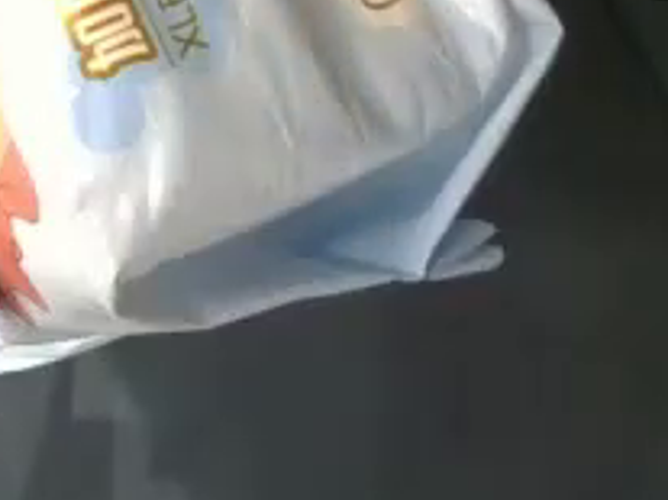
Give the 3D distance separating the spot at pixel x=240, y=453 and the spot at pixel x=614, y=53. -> ~5.2 inches
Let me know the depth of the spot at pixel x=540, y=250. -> ~9.5 inches
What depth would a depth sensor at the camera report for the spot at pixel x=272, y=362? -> ~8.3 inches
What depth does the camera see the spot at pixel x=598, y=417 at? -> ~9.6 inches
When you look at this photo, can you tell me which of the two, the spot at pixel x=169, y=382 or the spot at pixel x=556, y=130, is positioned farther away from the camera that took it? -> the spot at pixel x=556, y=130
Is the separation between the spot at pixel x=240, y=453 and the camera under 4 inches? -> no
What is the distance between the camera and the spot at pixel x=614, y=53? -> ~10.3 inches
